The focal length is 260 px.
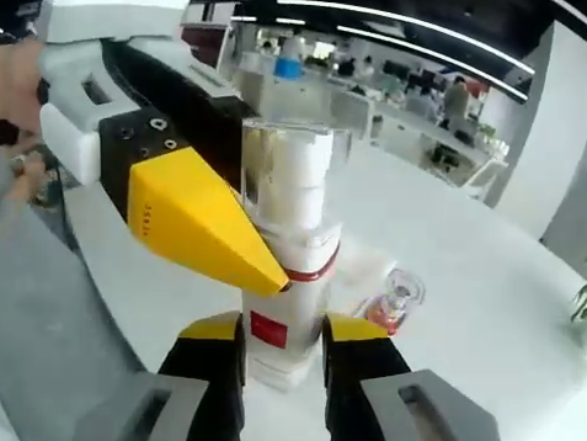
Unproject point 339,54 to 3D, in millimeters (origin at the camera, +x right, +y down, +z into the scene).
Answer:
(941, -3272, 4402)

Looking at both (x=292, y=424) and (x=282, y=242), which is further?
(x=292, y=424)

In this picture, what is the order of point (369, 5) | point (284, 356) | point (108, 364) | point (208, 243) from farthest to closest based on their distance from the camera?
point (369, 5) → point (108, 364) → point (284, 356) → point (208, 243)

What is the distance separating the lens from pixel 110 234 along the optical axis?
384 millimetres

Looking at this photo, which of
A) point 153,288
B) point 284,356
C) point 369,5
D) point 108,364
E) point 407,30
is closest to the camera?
point 284,356

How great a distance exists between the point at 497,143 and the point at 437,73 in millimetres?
1774

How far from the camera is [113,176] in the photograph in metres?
0.060

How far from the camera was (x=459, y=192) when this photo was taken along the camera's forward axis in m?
0.964

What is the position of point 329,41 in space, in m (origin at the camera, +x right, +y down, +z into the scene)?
(0.740, -3.507, 4.248)

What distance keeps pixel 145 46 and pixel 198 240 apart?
0.105 metres

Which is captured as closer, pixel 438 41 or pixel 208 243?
pixel 208 243

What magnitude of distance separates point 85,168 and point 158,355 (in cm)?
28.5

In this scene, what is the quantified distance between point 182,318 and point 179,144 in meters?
0.309

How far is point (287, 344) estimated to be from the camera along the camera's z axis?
0.316 feet

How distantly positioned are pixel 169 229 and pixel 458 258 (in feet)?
2.218

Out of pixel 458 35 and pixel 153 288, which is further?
pixel 458 35

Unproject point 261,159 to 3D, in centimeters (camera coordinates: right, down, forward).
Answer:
(-0.8, -1.6, 6.7)

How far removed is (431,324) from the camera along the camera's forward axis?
380 mm

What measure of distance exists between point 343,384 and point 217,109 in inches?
4.24

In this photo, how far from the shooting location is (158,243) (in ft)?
0.211

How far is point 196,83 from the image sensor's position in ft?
0.320

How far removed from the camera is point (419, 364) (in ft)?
1.035

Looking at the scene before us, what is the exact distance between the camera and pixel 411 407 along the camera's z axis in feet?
0.172
